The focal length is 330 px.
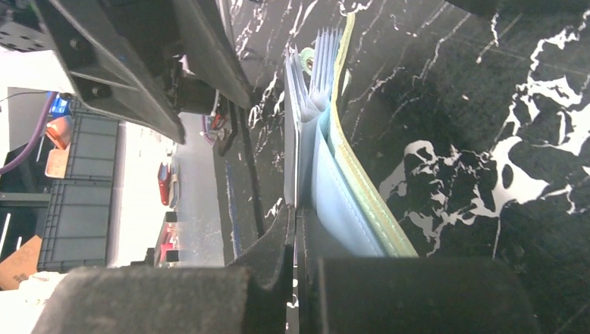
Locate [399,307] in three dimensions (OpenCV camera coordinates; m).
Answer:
(0.010, 0.013, 0.031)

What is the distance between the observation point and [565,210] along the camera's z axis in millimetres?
116

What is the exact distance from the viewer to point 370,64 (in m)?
0.22

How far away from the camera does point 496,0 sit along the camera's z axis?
12.9 centimetres

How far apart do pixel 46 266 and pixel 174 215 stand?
5.255ft

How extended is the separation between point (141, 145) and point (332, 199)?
995mm

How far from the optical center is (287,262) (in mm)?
80

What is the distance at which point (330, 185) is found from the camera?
0.393 feet

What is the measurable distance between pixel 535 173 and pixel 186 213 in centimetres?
73.6

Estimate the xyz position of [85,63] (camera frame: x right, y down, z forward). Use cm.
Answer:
(-12.3, -6.1, 19.4)

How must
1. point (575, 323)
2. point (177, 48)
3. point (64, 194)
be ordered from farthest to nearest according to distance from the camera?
point (64, 194) > point (177, 48) > point (575, 323)

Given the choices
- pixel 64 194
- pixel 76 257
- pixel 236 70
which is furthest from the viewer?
pixel 64 194

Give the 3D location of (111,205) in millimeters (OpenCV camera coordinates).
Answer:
(-1272, 269, 2297)

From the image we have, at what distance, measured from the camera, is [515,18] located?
0.14 metres

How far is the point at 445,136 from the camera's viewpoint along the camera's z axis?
16.4cm

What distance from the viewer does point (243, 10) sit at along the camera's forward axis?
1.603 feet

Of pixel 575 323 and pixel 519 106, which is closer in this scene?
pixel 575 323

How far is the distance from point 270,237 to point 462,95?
0.390 feet

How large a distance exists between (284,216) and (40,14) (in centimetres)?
16.5

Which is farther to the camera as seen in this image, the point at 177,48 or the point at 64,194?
the point at 64,194

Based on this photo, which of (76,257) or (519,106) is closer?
(519,106)

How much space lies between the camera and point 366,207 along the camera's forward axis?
0.11 meters

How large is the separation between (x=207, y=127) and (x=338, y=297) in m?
0.63
